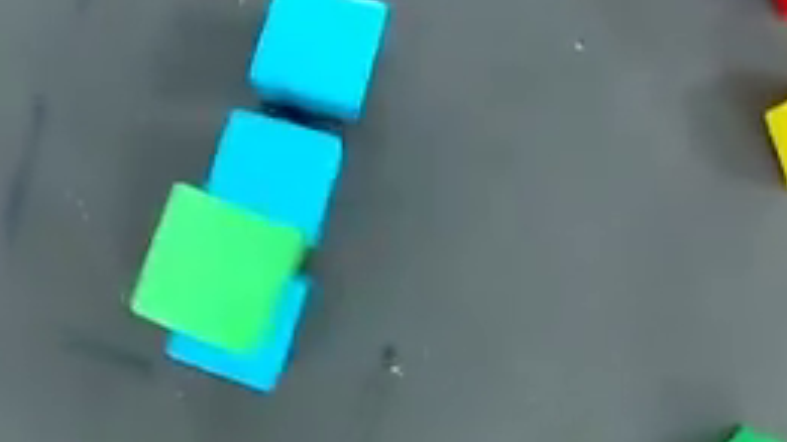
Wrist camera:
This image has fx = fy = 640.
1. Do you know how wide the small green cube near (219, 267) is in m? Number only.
0.030
